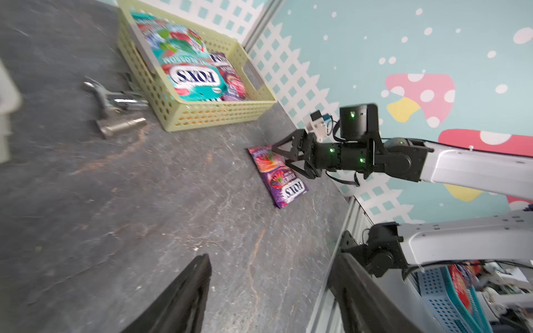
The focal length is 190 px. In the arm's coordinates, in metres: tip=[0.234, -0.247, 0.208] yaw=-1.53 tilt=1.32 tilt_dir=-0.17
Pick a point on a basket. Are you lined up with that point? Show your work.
Basket: at (180, 115)
Going straight down, the gripper lands at: (158, 315)
Error right in the image: about -0.074 m, ignoring height (the point only appears right of the landing spot because of the viewpoint)
Error up in the image: about 0.232 m
Image right, in the arm's axes = (cos(yaw), sin(yaw)) = (cos(-1.53), sin(-1.53)) = (0.041, -0.999)
Image up, in the arm's axes = (-sin(yaw), cos(yaw)) = (0.999, 0.041)
Move = error right * image right + error up * image up = -0.074 * (0.041, -0.999) + 0.232 * (0.999, 0.041) = (0.229, 0.083) m
Goal = tip + move = (0.234, -0.247) + (0.229, 0.083) = (0.463, -0.164) m
Length of the move = sqrt(0.229^2 + 0.083^2) = 0.244 m
Lined up (within 0.02 m)? 0.244 >= 0.02, so no
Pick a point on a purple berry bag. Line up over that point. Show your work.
Purple berry bag: at (286, 186)
Going straight down, the gripper lands at: (158, 315)
Error right in the image: about 0.186 m
Error up in the image: about 0.237 m
Image right, in the arm's axes = (cos(yaw), sin(yaw)) = (cos(-1.53), sin(-1.53)) = (0.041, -0.999)
Image up, in the arm's axes = (-sin(yaw), cos(yaw)) = (0.999, 0.041)
Move = error right * image right + error up * image up = 0.186 * (0.041, -0.999) + 0.237 * (0.999, 0.041) = (0.244, -0.176) m
Goal = tip + move = (0.234, -0.247) + (0.244, -0.176) = (0.478, -0.423) m
Length of the move = sqrt(0.244^2 + (-0.176)^2) = 0.301 m
Lined up before the move (within 0.02 m)? 0.301 >= 0.02, so no
